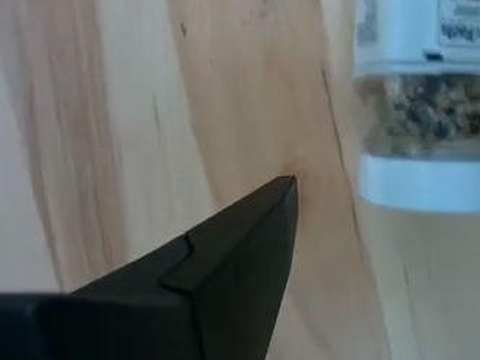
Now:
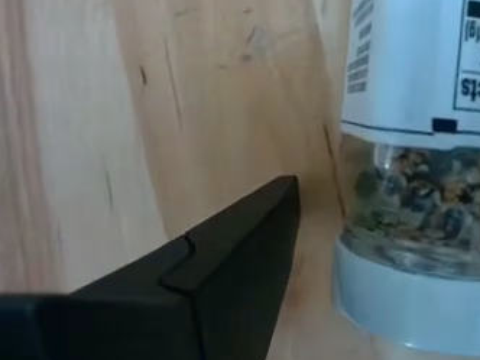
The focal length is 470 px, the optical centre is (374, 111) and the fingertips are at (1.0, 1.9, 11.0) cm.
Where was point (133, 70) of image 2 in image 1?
[176, 24]
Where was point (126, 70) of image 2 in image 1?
[170, 24]
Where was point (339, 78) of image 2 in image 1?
[337, 29]
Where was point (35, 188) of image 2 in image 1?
[101, 114]
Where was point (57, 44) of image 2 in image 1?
[118, 2]
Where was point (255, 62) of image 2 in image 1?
[269, 18]
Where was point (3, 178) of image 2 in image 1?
[77, 107]
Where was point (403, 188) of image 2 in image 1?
[407, 105]
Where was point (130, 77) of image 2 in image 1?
[174, 30]
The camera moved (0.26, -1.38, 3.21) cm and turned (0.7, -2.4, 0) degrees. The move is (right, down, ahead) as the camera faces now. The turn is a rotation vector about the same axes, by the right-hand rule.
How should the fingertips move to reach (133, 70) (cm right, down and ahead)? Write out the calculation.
In image 1: (176, 24)
Lens distortion: small
Without the rotation = (176, 24) rotated by (-0.7, 2.4, 0) degrees = (199, 31)
Disparity in x = 199 - 133 = 66 px
Pixels from centre = 199 - 374 = -175 px
Depth = (focal length × move right - pixels from centre × move ahead) / disparity = (470 × 0.26 - (-175) × 3.21) / 66 = (122.2 - (-561.75)) / 66 = 683.95 / 66 = 10.4 cm
Right of the camera = (x - centre x) × depth / focal length = (133 - 374) × 10.4 / 470 = -5.3 cm
Down from the camera = (y - centre y) × depth / focal length = (70 - 111) × 10.4 / 470 = -0.9 cm
Offset = (right, down, depth) - fingertips = (-5.3, -0.9, 10.4) - (1.0, 1.9, 11.0) = (-6.3, -2.8, -0.6) cm
Between the fingers? no
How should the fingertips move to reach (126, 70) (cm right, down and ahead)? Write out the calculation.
In image 1: (170, 24)
Lens distortion: small
Without the rotation = (170, 24) rotated by (-0.7, 2.4, 0) degrees = (193, 31)
Disparity in x = 193 - 126 = 67 px
Pixels from centre = 193 - 374 = -181 px
Depth = (focal length × move right - pixels from centre × move ahead) / disparity = (470 × 0.26 - (-181) × 3.21) / 67 = (122.2 - (-581.01)) / 67 = 703.21 / 67 = 10.5 cm
Right of the camera = (x - centre x) × depth / focal length = (126 - 374) × 10.5 / 470 = -5.5 cm
Down from the camera = (y - centre y) × depth / focal length = (70 - 111) × 10.5 / 470 = -0.9 cm
Offset = (right, down, depth) - fingertips = (-5.5, -0.9, 10.5) - (1.0, 1.9, 11.0) = (-6.5, -2.8, -0.5) cm
Between the fingers? no
